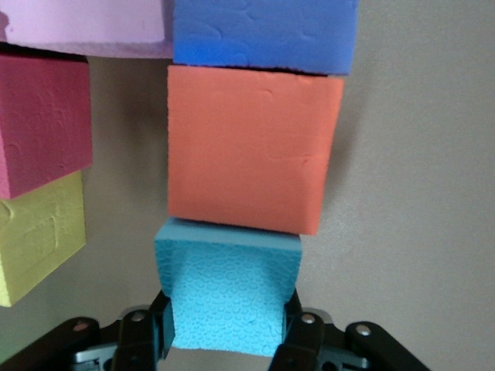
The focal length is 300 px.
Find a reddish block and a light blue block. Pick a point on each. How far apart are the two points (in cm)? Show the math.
Reddish block: pixel (251, 131), depth ≈ 10.6 cm
Light blue block: pixel (227, 277), depth ≈ 12.6 cm
Difference in the image plane ≈ 5.8 cm
Depth difference = 12.6 - 10.6 = 2.0 cm
Straight-line distance = √(difference in the image plane² + depth difference²) = √(5.8² + 2.0²) = 6.1 cm
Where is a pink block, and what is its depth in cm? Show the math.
Location: (45, 116)
Opposite edges: (46, 57), (46, 183)
Apparent size = 183 - 57 = 126 px
Physical size ≈ 6.0 cm
Depth = focal length × physical size / apparent size = 300 × 6.0 / 126 = 14.3 cm
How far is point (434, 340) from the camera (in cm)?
19.6
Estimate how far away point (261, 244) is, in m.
0.120
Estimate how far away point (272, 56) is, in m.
0.098
